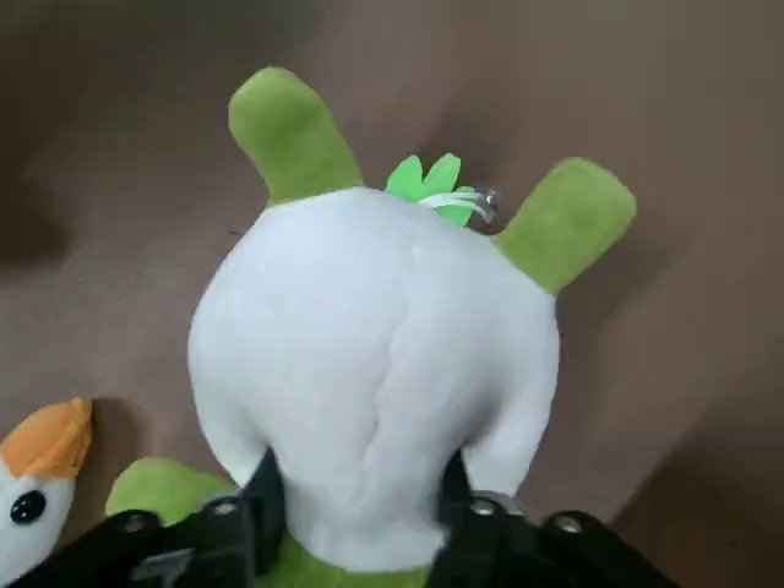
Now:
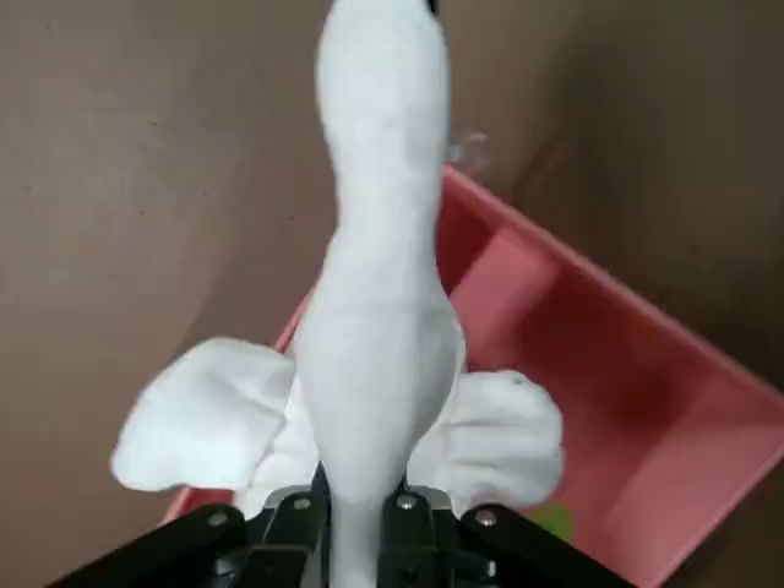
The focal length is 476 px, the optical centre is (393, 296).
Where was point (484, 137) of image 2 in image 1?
out of view
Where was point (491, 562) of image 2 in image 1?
on the gripper
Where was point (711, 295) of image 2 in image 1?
out of view
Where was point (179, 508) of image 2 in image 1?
out of view
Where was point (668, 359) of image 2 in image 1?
out of view
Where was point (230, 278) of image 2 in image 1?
out of view
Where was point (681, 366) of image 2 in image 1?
out of view
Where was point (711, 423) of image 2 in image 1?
out of view
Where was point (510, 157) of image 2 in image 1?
out of view
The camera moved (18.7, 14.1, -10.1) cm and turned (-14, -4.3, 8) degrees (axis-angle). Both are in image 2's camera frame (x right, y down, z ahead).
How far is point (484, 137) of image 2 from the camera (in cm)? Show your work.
In image 1: out of view, so can't triangulate
Estimated depth ≈ 31.4 cm
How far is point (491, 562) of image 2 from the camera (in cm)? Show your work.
In image 1: it moves with the camera, so can't triangulate
Estimated depth ≈ 9.7 cm
